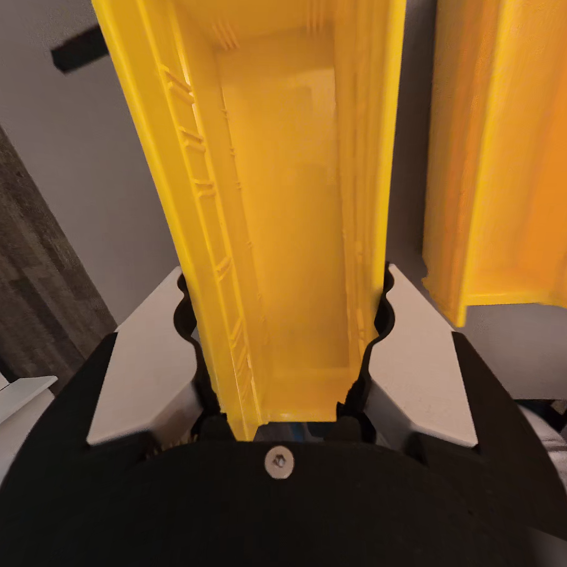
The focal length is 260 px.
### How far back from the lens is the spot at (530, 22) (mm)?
226 millimetres, roughly.

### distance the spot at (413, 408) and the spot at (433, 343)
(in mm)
Around 26 millimetres, point to point.

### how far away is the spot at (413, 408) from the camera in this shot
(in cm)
Estimated at 6.2 centimetres.

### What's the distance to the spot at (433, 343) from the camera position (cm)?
Depth: 8.0 centimetres.

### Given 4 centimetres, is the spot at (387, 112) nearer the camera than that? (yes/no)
No.

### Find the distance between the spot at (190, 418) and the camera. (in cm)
7.1 centimetres from the camera.

